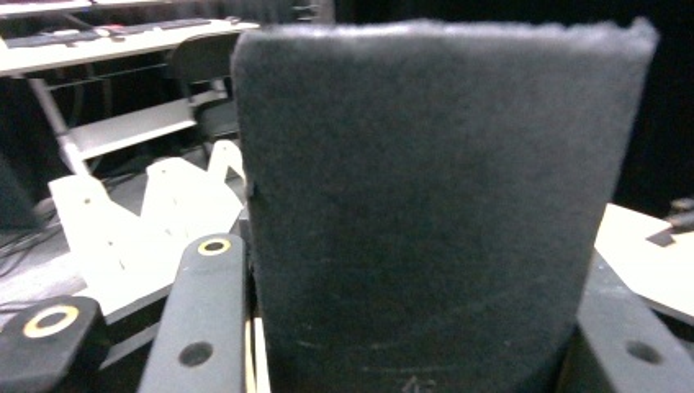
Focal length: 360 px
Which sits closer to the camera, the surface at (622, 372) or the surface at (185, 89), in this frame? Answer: the surface at (622, 372)
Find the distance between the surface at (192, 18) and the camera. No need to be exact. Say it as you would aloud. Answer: six feet
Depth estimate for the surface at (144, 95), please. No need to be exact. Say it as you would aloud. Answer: six feet
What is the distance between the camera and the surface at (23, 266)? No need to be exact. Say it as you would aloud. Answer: four feet
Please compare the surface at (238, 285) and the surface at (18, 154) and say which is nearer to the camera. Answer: the surface at (238, 285)
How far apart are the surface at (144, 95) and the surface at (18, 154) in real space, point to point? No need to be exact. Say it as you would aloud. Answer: two feet
